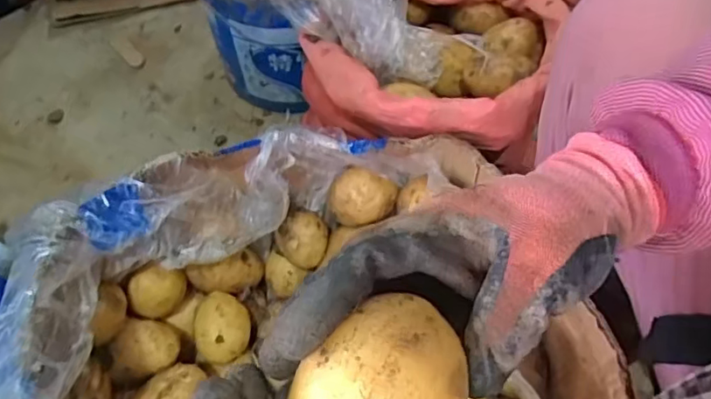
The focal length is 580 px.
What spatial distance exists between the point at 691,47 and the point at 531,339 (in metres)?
0.26

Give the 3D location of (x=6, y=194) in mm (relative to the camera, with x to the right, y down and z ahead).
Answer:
(-482, -7, 805)

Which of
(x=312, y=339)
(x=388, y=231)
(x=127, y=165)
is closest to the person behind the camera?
(x=312, y=339)

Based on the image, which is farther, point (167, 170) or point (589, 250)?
point (167, 170)

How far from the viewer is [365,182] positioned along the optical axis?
577mm

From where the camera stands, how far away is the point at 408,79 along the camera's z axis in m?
0.64

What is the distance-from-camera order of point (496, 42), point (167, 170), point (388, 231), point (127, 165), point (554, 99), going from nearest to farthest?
point (388, 231) → point (554, 99) → point (167, 170) → point (496, 42) → point (127, 165)

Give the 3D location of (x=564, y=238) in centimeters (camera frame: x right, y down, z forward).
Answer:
(8.5, 1.6, 23.5)

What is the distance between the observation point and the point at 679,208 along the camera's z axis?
28.4 centimetres

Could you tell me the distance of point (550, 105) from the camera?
45.0cm

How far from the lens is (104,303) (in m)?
0.55

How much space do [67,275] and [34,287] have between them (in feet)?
0.11

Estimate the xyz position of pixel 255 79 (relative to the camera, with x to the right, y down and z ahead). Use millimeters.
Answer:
(-142, -172, 826)

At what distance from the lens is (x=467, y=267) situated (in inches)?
9.87

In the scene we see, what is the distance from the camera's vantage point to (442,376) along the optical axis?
0.22 meters

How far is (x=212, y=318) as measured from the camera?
1.961ft

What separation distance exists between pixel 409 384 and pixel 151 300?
0.43 metres

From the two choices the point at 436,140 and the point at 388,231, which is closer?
the point at 388,231

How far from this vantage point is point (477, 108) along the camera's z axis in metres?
0.54

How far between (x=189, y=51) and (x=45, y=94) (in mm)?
232

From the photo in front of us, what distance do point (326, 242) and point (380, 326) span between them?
0.40 m

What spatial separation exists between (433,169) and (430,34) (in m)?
0.17

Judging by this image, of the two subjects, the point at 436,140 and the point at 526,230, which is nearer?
the point at 526,230
